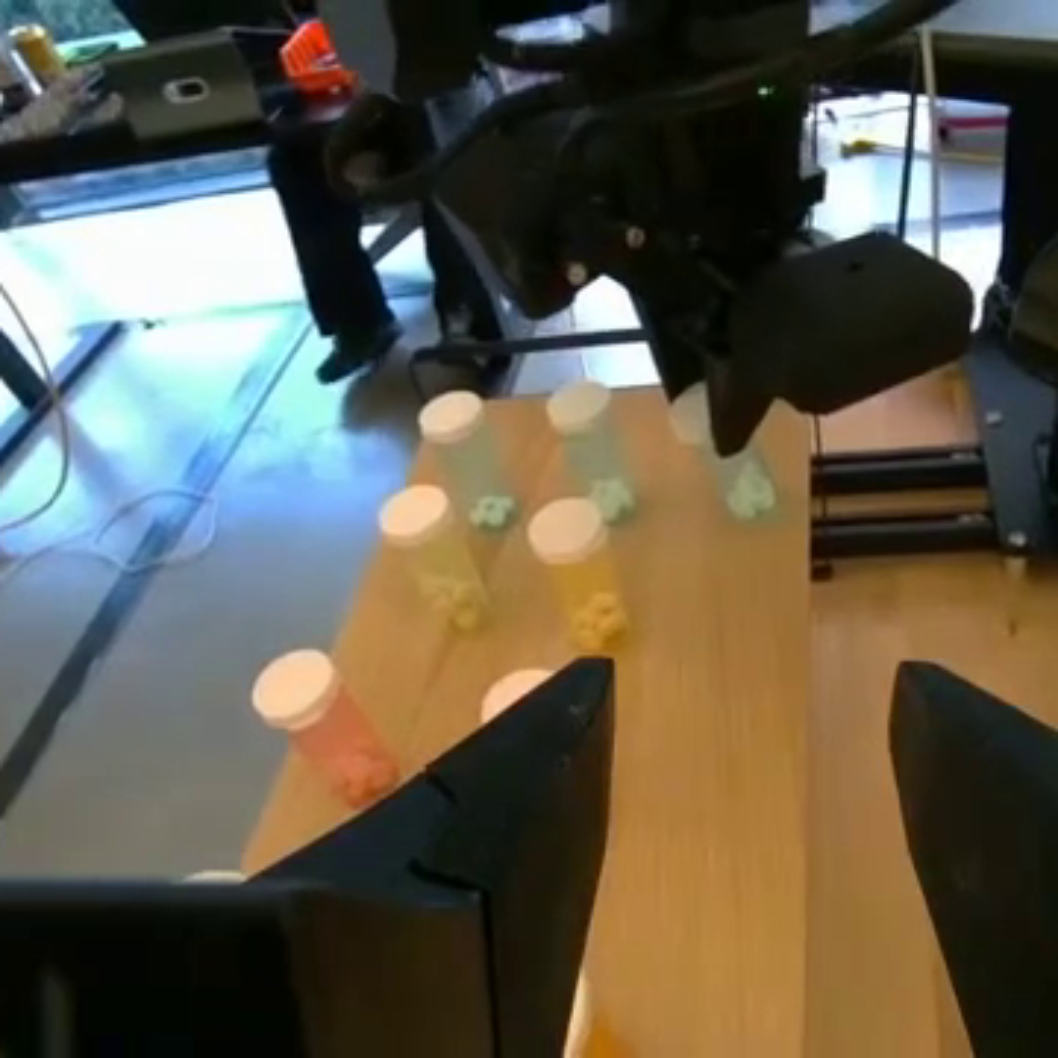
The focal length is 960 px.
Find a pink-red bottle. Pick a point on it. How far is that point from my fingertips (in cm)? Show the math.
Where the fingertips would meet: pixel (759, 706), depth ≈ 11.0 cm
Pink-red bottle: pixel (301, 700), depth ≈ 30.4 cm
Forward = object depth - fingertip depth = 30.4 - 11.0 = 19.4 cm
Right of the fingertips ≈ -12.9 cm
Down from the fingertips ≈ 3.3 cm
Straight-line distance = √(forward² + right² + down²) = √(19.4² + (-12.9)² + 3.3²) = 23.5 cm
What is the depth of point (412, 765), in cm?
34.7
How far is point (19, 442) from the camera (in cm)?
237.8
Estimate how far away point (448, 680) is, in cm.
37.1
